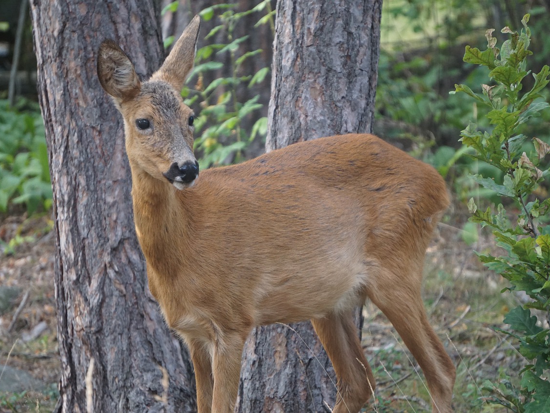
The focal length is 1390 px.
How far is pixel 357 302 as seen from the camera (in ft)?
29.4

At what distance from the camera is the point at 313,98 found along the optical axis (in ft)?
31.6

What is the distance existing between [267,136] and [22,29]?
16575 mm

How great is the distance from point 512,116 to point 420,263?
2.03 meters

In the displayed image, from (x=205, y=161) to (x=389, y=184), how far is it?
4259mm

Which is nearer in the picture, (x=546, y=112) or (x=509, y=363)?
(x=509, y=363)

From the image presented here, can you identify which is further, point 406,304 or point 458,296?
point 458,296

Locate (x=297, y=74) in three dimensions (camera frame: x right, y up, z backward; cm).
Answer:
(16, 92, -970)

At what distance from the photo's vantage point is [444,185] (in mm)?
9540

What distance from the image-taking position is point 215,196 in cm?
833

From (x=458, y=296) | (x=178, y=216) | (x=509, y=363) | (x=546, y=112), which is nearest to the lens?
(x=178, y=216)

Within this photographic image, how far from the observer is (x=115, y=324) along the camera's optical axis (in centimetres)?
922

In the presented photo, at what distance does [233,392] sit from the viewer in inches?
308

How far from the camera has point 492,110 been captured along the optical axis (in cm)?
743

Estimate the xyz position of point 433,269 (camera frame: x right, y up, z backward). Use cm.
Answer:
(174, -70, -1528)

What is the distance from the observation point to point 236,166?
889 centimetres

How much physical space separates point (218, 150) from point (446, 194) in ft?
10.8

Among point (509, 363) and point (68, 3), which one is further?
point (509, 363)

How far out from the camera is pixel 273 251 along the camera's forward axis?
8250 millimetres

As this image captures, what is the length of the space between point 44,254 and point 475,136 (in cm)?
1063

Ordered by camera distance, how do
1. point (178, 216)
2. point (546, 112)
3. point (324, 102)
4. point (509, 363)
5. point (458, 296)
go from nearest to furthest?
point (178, 216) < point (324, 102) < point (509, 363) < point (458, 296) < point (546, 112)

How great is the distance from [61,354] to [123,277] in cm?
81

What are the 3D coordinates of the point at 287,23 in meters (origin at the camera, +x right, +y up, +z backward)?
(0.08, 1.28, -9.75)
